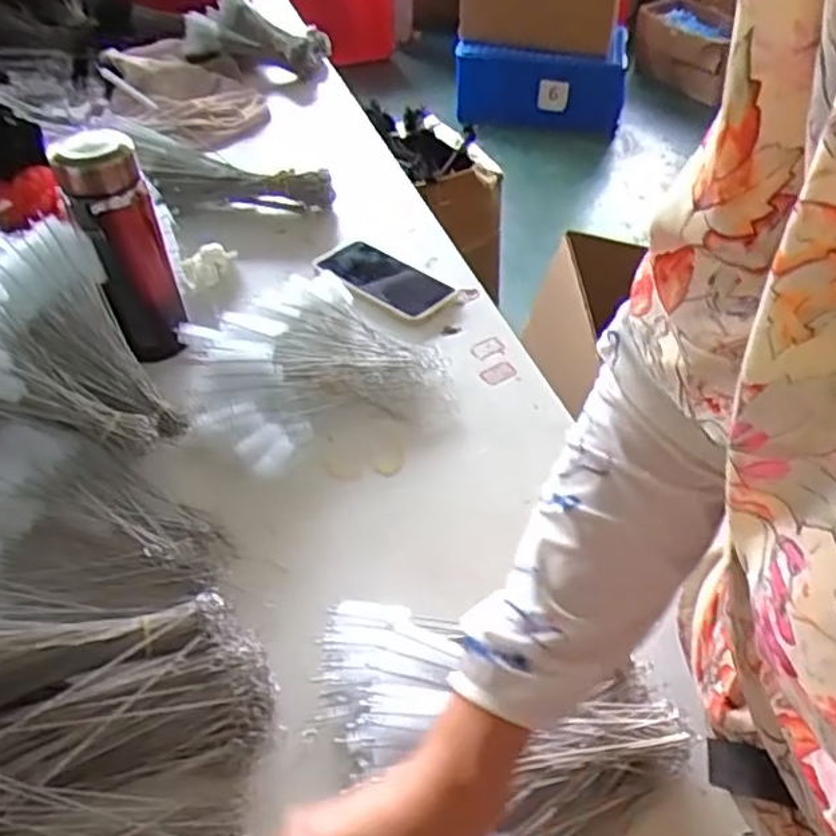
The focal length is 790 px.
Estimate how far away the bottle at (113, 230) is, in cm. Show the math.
Endpoints: (83, 131), (167, 358)
True size ≈ 21.8 cm
Apparent size = √((167 − 83)² + (358 − 131)²) = 242 px
Depth = focal length × true size / apparent size = 790 × 21.8 / 242 = 71.2 cm
